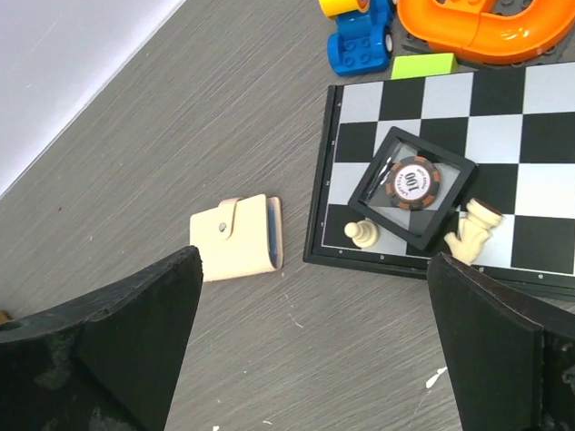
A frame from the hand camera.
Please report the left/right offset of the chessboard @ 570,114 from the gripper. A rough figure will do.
16 cm right or so.
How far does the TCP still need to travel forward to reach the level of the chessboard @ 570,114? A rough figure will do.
13 cm in the pointing direction.
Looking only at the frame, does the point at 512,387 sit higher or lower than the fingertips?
The point at 512,387 is lower in the frame.
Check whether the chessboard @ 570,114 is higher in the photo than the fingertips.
Yes.
